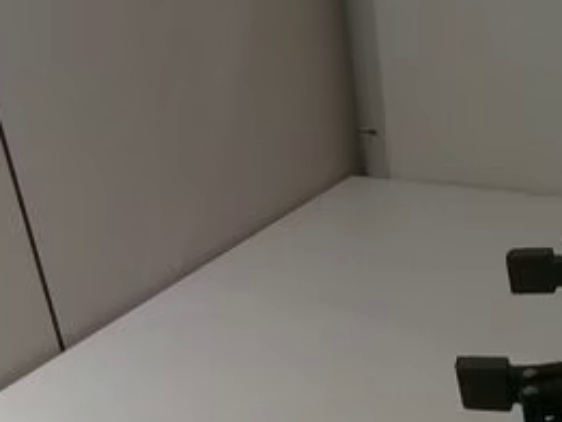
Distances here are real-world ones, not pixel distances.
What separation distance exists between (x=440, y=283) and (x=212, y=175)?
23.2 cm

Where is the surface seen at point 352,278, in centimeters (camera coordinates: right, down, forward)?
(6.0, 5.8, 71.6)

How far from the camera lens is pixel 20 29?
0.604 meters

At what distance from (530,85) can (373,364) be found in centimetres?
34.7

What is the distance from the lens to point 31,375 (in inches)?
24.29

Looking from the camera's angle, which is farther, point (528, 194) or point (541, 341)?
point (528, 194)

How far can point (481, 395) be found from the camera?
28.8 centimetres

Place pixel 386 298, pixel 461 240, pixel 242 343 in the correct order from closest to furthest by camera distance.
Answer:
1. pixel 242 343
2. pixel 386 298
3. pixel 461 240

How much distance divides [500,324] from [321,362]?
0.134m

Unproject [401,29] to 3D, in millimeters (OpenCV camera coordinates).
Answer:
(117, -176, 852)

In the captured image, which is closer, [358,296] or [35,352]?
[35,352]

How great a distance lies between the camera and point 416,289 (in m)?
0.681

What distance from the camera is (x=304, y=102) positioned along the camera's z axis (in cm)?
88.2

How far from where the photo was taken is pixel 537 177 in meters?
0.824

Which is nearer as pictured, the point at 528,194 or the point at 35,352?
the point at 35,352

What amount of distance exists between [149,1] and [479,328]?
0.365 m

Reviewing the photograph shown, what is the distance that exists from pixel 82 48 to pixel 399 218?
34.4cm

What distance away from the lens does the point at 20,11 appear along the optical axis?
60.3 centimetres

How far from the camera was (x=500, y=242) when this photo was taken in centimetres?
74.5

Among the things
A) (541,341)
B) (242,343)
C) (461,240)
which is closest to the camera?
(541,341)

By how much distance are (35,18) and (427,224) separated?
1.295ft

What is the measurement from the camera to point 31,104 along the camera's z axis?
616 mm

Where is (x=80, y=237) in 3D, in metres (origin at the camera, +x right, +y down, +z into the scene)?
(-0.158, 0.022, 0.666)
